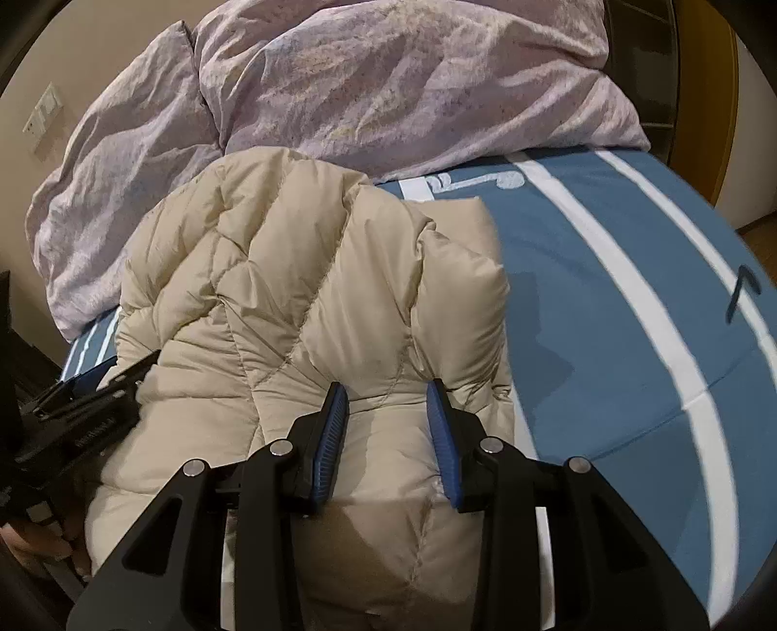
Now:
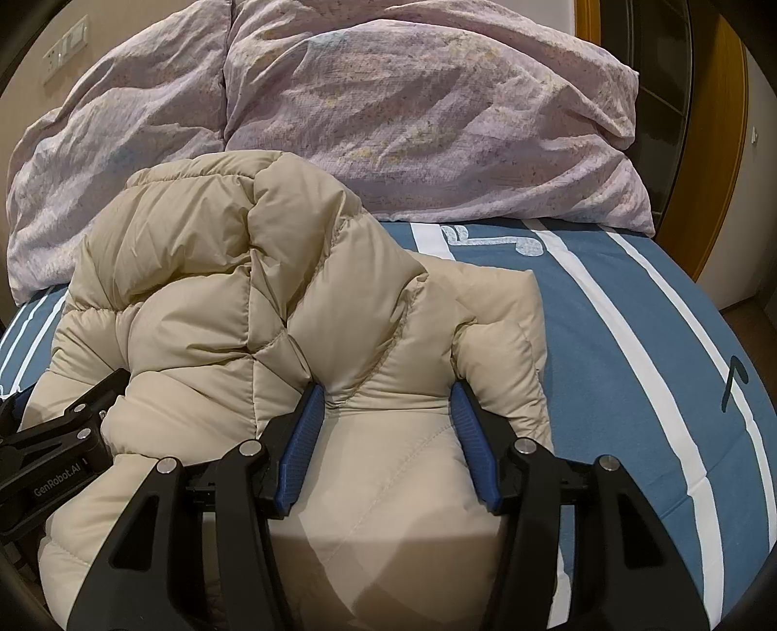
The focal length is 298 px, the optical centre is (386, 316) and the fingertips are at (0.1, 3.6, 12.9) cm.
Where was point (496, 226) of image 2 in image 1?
[478, 167]
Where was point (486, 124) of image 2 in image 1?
[443, 77]
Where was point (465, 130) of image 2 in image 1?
[426, 88]
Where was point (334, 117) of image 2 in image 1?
[308, 107]
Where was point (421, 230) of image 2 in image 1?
[408, 185]
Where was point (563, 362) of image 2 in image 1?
[540, 282]
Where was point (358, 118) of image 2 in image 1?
[328, 103]
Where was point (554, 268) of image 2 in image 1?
[535, 196]
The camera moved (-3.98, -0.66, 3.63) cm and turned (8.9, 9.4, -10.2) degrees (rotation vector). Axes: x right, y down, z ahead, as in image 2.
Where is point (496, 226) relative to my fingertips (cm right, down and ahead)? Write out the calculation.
Same point in image 1: (478, 167)
Lens distortion: too large to triangulate
Depth ≈ 28.3 cm
Right of the camera ≈ 11.3 cm
Down from the camera ≈ -9.3 cm
From the fingertips = (right, down, depth) − fingertips = (11.3, -9.3, 28.3) − (0.1, 3.6, 12.9) = (11.2, -12.9, 15.4) cm
Between the fingers? no
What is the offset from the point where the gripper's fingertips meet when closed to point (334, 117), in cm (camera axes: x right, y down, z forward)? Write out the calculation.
Same point in image 1: (308, 107)
Lens distortion: large, but it has little effect on this depth
Without the rotation = (308, 107) rotated by (-8.9, -9.4, 10.2) degrees = (297, 148)
Shift in x = 297 − 334 = -37 px
Pixels from centre = 297 − 386 = -89 px
Depth = (focal length × move right − pixels from centre × move ahead) / shift = (298 × (-3.98) − (-89) × 3.63) / (-37) = (-1186.04 − (-323.07)) / (-37) = -862.97 / (-37) = 23.3 cm
Right of the camera ≈ -4.9 cm
Down from the camera ≈ -18.9 cm
From the fingertips = (right, down, depth) − fingertips = (-4.9, -18.9, 23.3) − (0.1, 3.6, 12.9) = (-5.0, -22.5, 10.4) cm
Between the fingers? no
